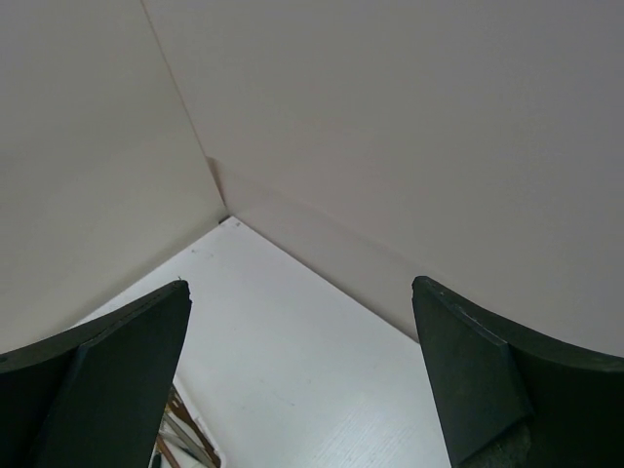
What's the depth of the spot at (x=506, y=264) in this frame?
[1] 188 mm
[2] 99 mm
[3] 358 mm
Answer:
[3]
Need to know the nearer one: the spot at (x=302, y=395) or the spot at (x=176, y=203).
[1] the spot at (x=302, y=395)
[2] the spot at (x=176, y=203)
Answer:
[1]
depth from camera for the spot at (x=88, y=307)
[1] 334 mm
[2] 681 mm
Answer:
[2]
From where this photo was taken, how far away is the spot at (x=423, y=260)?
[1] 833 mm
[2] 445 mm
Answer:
[2]
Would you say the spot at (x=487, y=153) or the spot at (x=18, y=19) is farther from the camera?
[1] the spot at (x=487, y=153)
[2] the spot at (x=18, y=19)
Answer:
[2]
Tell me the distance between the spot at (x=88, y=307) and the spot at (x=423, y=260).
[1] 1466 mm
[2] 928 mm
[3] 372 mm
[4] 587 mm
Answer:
[4]
